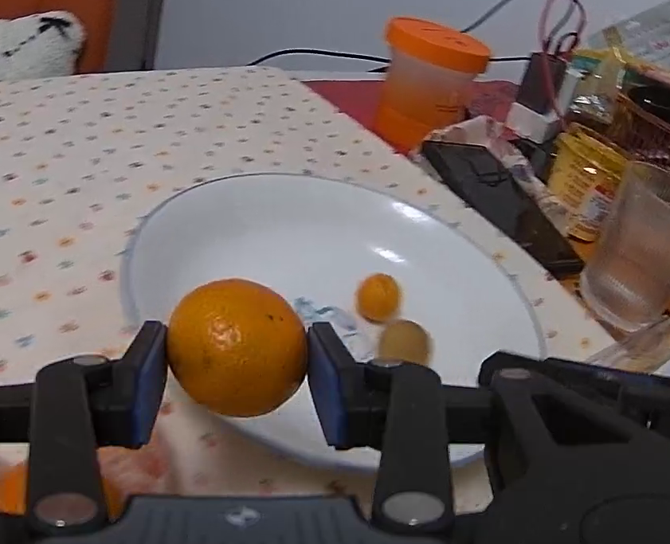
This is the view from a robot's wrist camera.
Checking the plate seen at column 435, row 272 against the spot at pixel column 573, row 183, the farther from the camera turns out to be the spot at pixel column 573, row 183.
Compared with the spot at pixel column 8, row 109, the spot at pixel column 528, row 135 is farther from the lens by 26.5 cm.
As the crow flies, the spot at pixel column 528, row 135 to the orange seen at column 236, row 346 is 61.4 cm.
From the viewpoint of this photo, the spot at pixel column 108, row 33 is 74.5 cm away.
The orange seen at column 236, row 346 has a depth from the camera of 13.9 cm.
